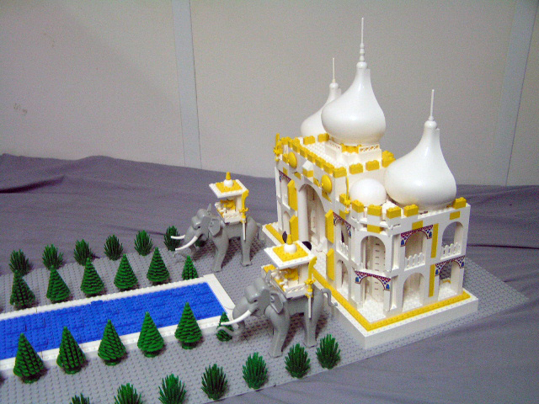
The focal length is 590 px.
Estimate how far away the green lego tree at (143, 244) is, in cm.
99.8
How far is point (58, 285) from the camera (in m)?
0.82
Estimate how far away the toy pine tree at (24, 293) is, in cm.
82.3
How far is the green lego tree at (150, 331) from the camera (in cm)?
74.2
